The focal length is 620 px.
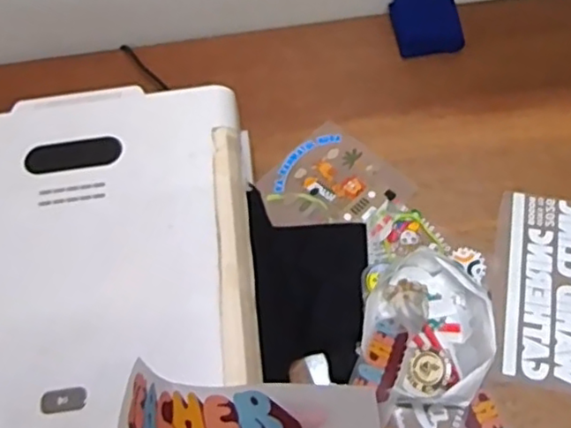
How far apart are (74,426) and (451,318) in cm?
48.1

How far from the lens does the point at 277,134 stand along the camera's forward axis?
100.8 centimetres

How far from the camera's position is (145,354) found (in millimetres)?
676

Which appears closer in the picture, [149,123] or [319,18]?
[149,123]

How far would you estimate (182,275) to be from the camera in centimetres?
70.9

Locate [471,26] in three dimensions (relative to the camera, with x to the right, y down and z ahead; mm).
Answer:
(321, -324, 1049)

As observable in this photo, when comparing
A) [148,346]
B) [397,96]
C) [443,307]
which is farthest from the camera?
[397,96]

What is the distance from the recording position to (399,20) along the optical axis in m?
1.042

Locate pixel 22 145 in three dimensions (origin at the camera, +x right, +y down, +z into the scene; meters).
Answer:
(-0.337, -0.088, 0.811)

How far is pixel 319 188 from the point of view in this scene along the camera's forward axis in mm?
946

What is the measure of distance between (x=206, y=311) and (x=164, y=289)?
54mm

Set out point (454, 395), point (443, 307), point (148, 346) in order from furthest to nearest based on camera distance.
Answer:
point (443, 307)
point (454, 395)
point (148, 346)

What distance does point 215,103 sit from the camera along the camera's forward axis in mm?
818

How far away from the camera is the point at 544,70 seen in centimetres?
100.3

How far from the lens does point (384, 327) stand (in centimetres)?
82.1

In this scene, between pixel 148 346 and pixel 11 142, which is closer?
pixel 148 346

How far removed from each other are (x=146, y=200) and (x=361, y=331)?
0.321 metres

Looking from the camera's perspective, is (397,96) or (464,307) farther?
(397,96)

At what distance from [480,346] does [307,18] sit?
650mm

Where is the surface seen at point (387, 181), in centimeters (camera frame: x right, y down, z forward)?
(15.7, -5.0, 93.8)

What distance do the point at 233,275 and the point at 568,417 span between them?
46.5 cm

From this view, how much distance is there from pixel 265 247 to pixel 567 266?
1.419 ft

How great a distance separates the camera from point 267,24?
1.115 m
